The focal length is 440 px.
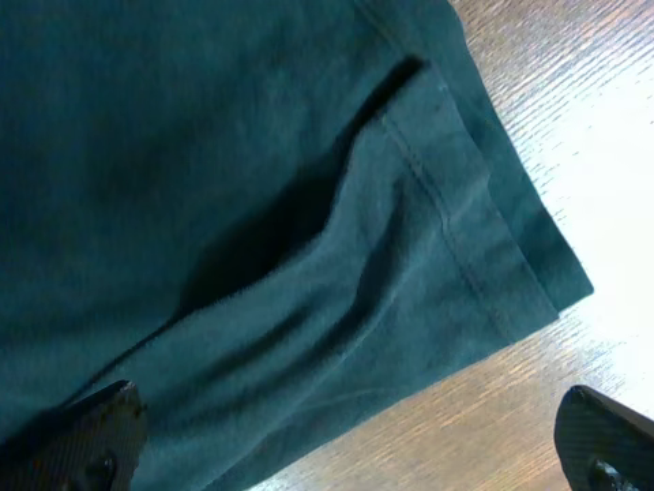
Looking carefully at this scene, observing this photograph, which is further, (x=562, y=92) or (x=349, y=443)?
(x=349, y=443)

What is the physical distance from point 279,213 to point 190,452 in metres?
0.13

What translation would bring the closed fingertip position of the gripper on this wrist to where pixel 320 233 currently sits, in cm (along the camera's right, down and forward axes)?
(-0.7, -3.9, 8.2)

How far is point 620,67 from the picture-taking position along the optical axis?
0.515 feet

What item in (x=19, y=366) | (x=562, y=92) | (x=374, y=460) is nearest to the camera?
(x=562, y=92)

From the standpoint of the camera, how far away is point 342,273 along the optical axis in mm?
185

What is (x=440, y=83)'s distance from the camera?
16.0 cm

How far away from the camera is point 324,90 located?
0.530 ft

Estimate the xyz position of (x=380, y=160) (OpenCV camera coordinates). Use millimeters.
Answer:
(21, -33, 169)

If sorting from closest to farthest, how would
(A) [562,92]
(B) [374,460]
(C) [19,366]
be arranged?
(A) [562,92] → (C) [19,366] → (B) [374,460]

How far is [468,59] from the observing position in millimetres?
157

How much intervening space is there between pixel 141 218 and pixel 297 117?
7.4 centimetres

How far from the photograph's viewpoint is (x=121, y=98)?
0.535 feet

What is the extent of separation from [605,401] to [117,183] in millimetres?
171

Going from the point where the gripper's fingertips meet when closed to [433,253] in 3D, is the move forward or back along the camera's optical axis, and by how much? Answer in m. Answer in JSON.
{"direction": "forward", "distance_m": 0.087}

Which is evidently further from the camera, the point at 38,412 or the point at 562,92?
the point at 38,412

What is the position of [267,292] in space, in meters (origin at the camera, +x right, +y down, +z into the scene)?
(-0.024, 0.020, 0.186)

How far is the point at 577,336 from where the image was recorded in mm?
196

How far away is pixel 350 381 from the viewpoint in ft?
0.67

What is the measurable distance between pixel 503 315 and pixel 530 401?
0.05m

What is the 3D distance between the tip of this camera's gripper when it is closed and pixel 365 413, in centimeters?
12.4

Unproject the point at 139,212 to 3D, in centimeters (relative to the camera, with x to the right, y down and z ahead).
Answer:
(-7.3, -1.3, 17.7)

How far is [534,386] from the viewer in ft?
0.67

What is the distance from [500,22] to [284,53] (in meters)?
0.08

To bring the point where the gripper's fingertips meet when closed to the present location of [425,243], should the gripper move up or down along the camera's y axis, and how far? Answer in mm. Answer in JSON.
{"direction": "up", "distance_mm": 35}
